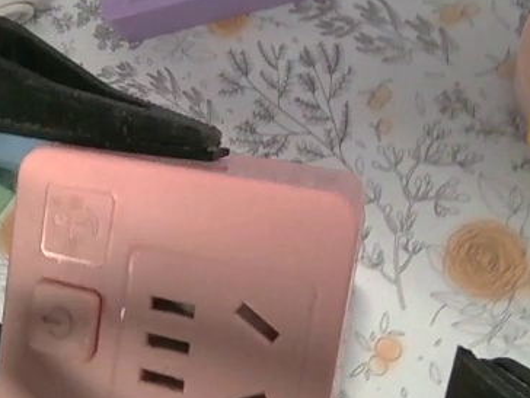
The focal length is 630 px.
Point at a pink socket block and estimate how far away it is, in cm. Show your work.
Pixel: (182, 261)
Endpoints: (5, 311), (338, 353)
Apparent size = √((338 - 5)² + (353 - 311)²) = 336 px
Actual size ≈ 5.8 cm
Distance from the camera = focal length × actual size / apparent size = 630 × 5.8 / 336 = 10.9 cm
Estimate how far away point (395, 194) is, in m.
0.337
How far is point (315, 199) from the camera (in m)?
0.095
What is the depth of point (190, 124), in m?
0.118
